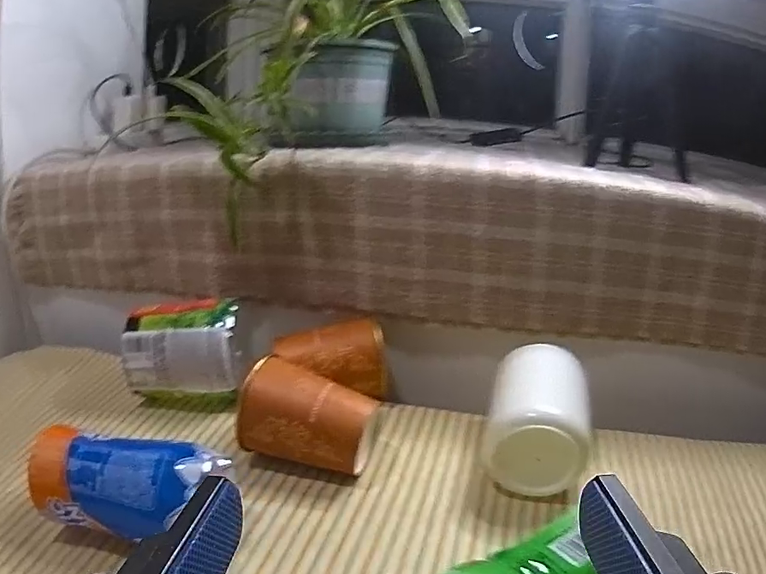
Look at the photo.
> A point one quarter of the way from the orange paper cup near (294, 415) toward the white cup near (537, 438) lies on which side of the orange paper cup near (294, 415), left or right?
right
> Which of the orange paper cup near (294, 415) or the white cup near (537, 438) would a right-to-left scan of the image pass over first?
the white cup
